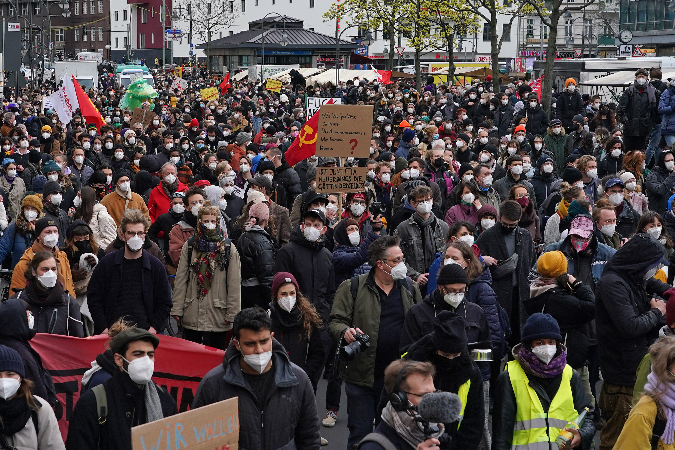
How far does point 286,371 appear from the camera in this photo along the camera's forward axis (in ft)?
17.4

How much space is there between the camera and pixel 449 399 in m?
4.59

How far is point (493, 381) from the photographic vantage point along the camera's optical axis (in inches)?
331

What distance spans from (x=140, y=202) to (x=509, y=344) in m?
4.70

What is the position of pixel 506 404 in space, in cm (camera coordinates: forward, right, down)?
(592, 93, 100)

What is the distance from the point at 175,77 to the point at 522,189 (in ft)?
162

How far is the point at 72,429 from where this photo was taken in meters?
5.04

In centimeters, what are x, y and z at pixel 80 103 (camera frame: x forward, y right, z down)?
(2315, -576, -272)

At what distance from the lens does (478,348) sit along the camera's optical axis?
274 inches

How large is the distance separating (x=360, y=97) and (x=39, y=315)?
31257mm

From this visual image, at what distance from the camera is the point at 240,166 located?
52.0ft

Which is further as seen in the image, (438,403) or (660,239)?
(660,239)

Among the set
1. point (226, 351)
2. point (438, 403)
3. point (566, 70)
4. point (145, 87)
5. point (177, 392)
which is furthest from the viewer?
point (566, 70)

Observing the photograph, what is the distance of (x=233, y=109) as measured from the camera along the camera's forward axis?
3124 cm

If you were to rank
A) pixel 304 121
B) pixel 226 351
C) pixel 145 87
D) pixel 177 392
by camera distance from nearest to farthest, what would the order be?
1. pixel 226 351
2. pixel 177 392
3. pixel 304 121
4. pixel 145 87

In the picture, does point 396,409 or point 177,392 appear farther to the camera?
point 177,392

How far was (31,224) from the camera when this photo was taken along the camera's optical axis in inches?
406

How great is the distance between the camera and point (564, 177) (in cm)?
1372

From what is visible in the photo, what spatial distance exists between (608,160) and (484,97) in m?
13.5

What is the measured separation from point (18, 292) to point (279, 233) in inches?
134

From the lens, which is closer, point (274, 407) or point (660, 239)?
point (274, 407)

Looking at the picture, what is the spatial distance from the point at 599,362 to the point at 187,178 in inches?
315

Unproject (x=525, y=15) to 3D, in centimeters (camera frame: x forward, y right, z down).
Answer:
(5607, 983, -1100)
